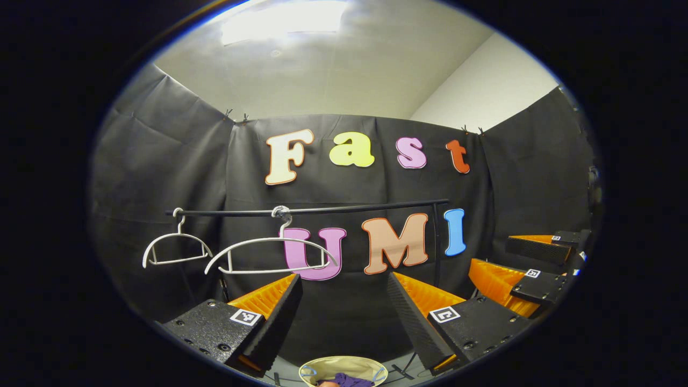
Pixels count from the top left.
How far is the spot at (453, 265) located from the spot at (454, 155)? In cm, please.
Around 60.8 cm.
Compare the spot at (286, 179) with the spot at (453, 156): which one is closer to the camera?
It's the spot at (286, 179).
Can you measure the spot at (453, 156) to the spot at (286, 179)? In cm, please.
roughly 80.3 cm
Which is farther from the spot the photo was taken from, the spot at (454, 155) or the spot at (450, 270)?
It's the spot at (454, 155).
The spot at (450, 270) from the spot at (381, 225), distance? In cm, please.
37.7 cm or so.
depth from camera for the spot at (453, 265)
In cm, please.
The spot at (453, 265) sits about 55.3 cm away.
